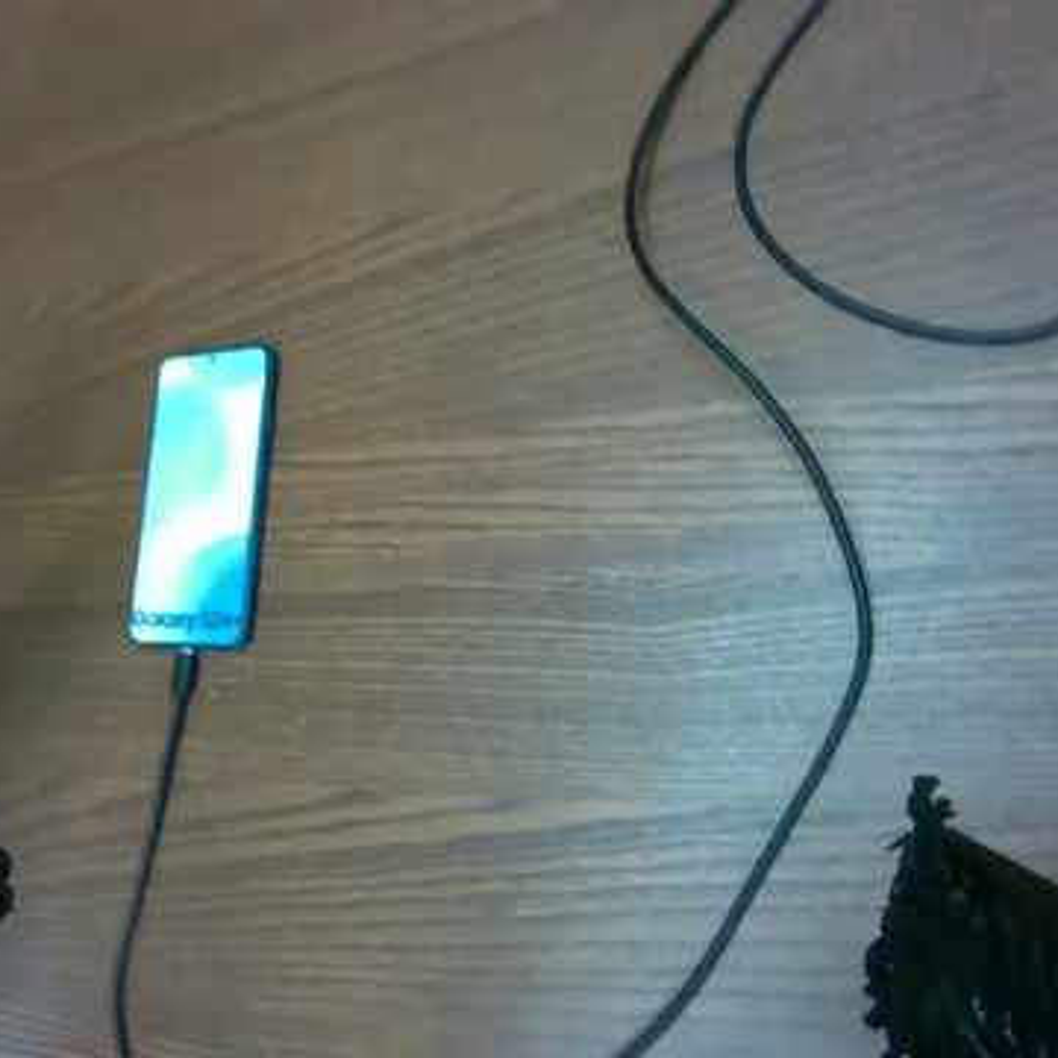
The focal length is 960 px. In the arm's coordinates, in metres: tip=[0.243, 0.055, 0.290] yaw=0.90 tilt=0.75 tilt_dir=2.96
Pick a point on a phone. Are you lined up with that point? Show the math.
Phone: pixel (216, 407)
Spot straight below the gripper: (756, 770)
Offset right in the picture ~ -0.262 m
Offset up in the picture ~ 0.182 m
Picture right, in the arm's axes = (cos(yaw), sin(yaw)) = (cos(0.90), sin(0.90)) = (0.622, 0.783)
Picture up, in the arm's axes = (-sin(yaw), cos(yaw)) = (-0.783, 0.622)
Move = offset right * picture right + offset up * picture up = -0.262 * (0.622, 0.783) + 0.182 * (-0.783, 0.622) = (-0.305, -0.092) m
Goal = tip + move = (0.243, 0.055) + (-0.305, -0.092) = (-0.062, -0.037) m
Distance to move = sqrt((-0.305)**2 + (-0.092)**2) = 0.319 m
Lined up (within 0.02 m)? 0.319 >= 0.02, so no
